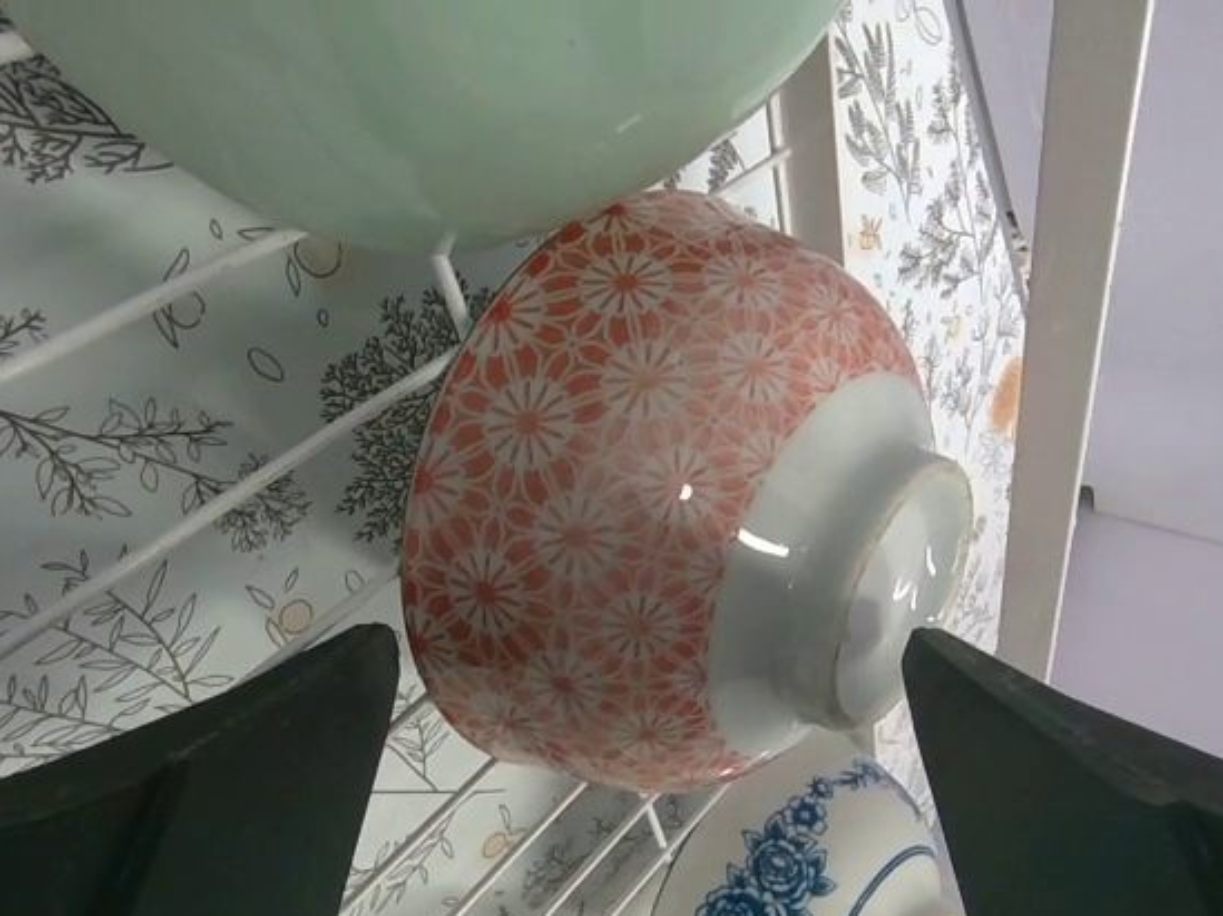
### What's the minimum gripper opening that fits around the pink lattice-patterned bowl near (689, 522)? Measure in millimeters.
84 mm

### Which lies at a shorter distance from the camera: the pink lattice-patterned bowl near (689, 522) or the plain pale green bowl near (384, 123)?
The plain pale green bowl

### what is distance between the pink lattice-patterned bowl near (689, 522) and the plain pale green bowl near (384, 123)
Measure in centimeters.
6.1 cm

